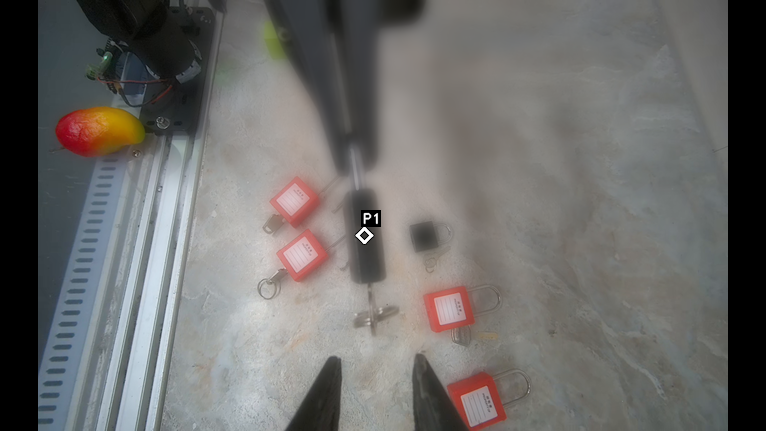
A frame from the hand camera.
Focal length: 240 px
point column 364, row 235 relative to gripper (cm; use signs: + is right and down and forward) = [0, -5, 1]
